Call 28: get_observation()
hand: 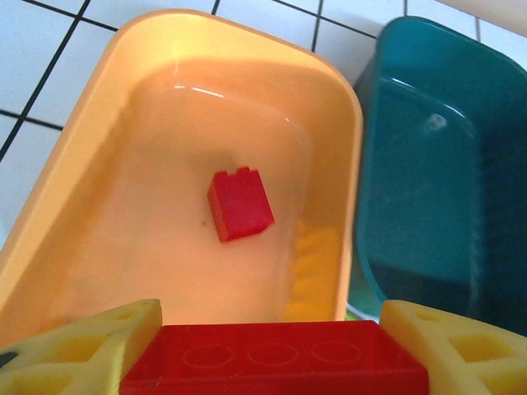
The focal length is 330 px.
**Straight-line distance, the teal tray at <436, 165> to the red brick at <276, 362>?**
0.292 metres

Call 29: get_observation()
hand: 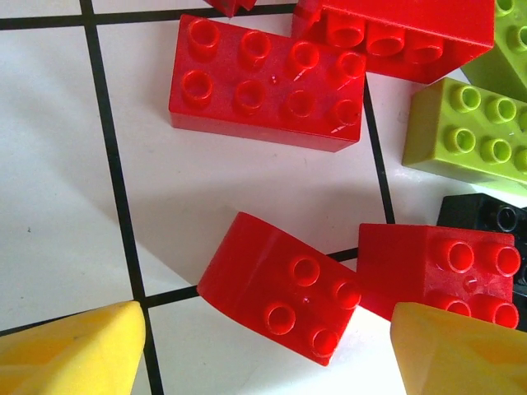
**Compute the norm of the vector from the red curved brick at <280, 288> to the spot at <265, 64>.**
0.069 metres

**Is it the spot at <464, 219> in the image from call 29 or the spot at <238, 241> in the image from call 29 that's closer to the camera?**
the spot at <238, 241> in the image from call 29

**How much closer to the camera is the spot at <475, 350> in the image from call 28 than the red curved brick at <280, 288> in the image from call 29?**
0.033 metres

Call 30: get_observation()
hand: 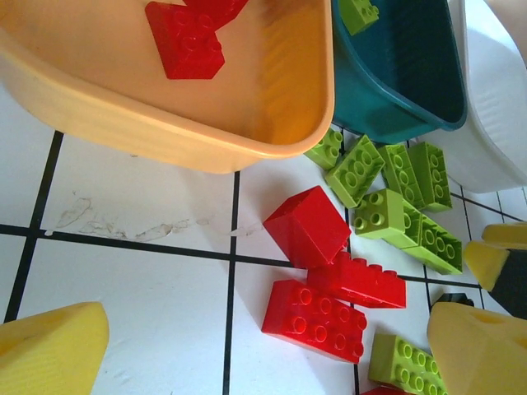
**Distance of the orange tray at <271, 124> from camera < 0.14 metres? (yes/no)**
no

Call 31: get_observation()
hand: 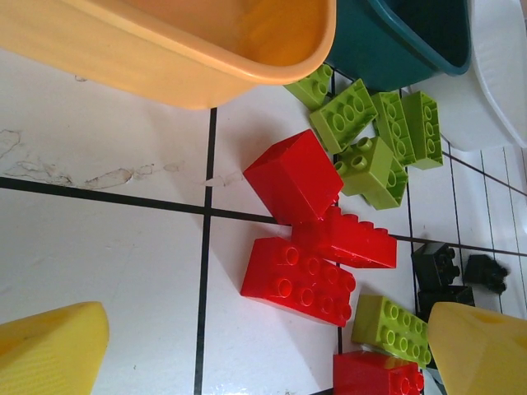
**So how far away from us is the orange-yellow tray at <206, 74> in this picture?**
0.116 metres

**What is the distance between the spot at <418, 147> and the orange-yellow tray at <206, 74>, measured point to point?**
0.225 metres

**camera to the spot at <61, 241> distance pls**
0.123 metres

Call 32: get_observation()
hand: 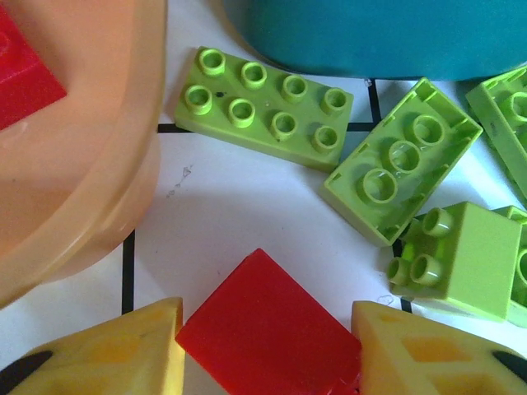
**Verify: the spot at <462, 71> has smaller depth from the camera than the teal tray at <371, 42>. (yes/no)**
no

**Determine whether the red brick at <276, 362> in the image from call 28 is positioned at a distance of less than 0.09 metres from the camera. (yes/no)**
yes

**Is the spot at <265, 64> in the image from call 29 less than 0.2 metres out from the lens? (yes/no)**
yes

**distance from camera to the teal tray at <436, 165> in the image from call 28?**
0.300 metres

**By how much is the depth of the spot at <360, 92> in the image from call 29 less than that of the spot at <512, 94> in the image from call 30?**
0.321 metres

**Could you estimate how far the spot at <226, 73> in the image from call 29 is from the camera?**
0.100 metres

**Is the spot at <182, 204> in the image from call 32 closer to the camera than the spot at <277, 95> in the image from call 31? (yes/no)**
yes

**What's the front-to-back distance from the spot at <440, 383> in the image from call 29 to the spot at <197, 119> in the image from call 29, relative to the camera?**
0.033 metres

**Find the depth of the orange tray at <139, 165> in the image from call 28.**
0.232 metres

